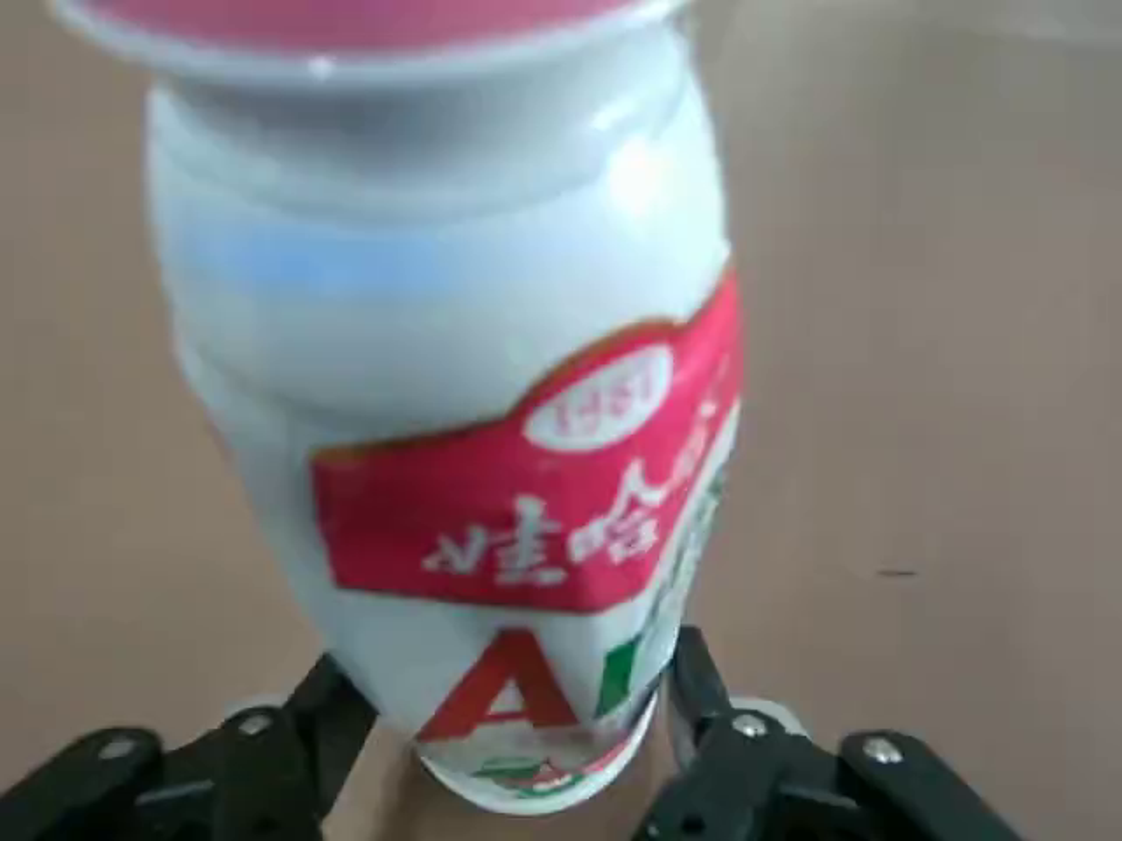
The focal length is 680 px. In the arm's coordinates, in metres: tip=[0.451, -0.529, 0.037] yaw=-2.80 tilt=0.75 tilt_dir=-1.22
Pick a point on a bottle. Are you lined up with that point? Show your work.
Bottle: at (439, 228)
Spot straight below the gripper: (528, 650)
Error right in the picture ≈ 0.002 m
Error up in the picture ≈ -0.007 m (measured parallel to the ground, though from here the point appears above the landing spot)
Picture right, in the arm's axes = (cos(yaw), sin(yaw)) = (cos(-2.80), sin(-2.80)) = (-0.942, -0.335)
Picture up, in the arm's axes = (-sin(yaw), cos(yaw)) = (0.335, -0.942)
Move = error right * picture right + error up * picture up = 0.002 * (-0.942, -0.335) + (-0.007) * (0.335, -0.942) = (-0.004, 0.006) m
New position = tip + move = (0.451, -0.529) + (-0.004, 0.006) = (0.447, -0.523) m
Length of the move = sqrt((-0.004)^2 + 0.006^2) = 0.007 m
Lined up (within 0.02 m)? 0.007 < 0.02, so yes
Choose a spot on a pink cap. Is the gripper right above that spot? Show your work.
Pink cap: at (290, 27)
Spot straight below the gripper: (528, 650)
Error right in the picture ≈ -0.007 m
Error up in the picture ≈ -0.001 m
Picture right, in the arm's axes = (cos(yaw), sin(yaw)) = (cos(-2.80), sin(-2.80)) = (-0.942, -0.335)
Picture up, in the arm's axes = (-sin(yaw), cos(yaw)) = (0.335, -0.942)
Move = error right * picture right + error up * picture up = -0.007 * (-0.942, -0.335) + (-0.001) * (0.335, -0.942) = (0.006, 0.003) m
New position = tip + move = (0.451, -0.529) + (0.006, 0.003) = (0.457, -0.526) m
Length of the move = sqrt(0.006^2 + 0.003^2) = 0.007 m
Lined up (within 0.02 m)? 0.007 < 0.02, so yes
